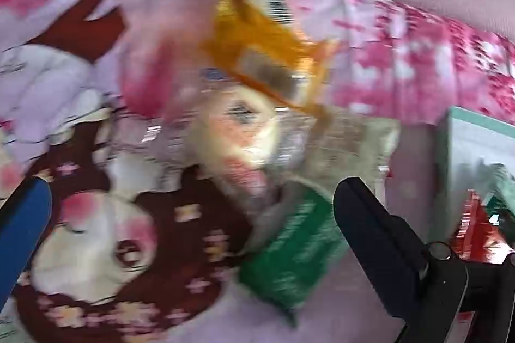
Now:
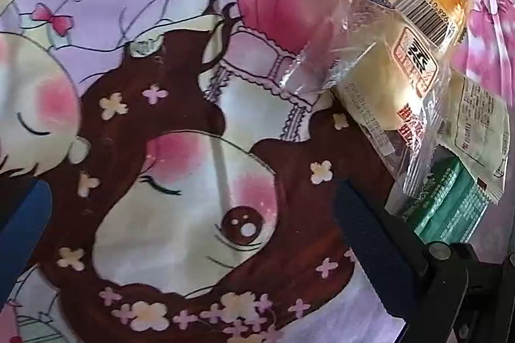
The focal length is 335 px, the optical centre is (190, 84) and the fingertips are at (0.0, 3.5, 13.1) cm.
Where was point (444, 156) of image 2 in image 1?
[300, 189]
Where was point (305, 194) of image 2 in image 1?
[176, 229]
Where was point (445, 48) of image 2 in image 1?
[305, 94]
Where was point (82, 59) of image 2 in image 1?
[23, 149]
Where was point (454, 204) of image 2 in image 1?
[311, 230]
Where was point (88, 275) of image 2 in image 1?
[29, 289]
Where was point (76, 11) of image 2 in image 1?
[17, 116]
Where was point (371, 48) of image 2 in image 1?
[194, 118]
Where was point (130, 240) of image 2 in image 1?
[54, 265]
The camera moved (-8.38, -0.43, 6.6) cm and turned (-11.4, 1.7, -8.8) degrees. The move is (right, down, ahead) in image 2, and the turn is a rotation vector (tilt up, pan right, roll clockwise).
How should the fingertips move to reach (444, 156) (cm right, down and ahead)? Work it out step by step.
Same point in image 1: (300, 189)
Lens distortion: too large to triangulate
Estimated depth ≈ 14.1 cm
Right of the camera ≈ 13.9 cm
Down from the camera ≈ 3.9 cm
Offset = (right, down, depth) - fingertips = (13.9, 3.9, 14.1) - (0.0, 3.5, 13.1) = (13.9, 0.4, 1.0) cm
Would the fingertips close on that exact spot? no
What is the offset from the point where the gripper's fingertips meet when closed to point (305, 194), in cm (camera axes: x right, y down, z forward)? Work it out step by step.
Same point in image 1: (176, 229)
Lens distortion: too large to triangulate
Estimated depth ≈ 15.1 cm
Right of the camera ≈ 5.6 cm
Down from the camera ≈ 5.4 cm
Offset = (right, down, depth) - fingertips = (5.6, 5.4, 15.1) - (0.0, 3.5, 13.1) = (5.6, 1.9, 2.0) cm
Would the fingertips close on that exact spot? no
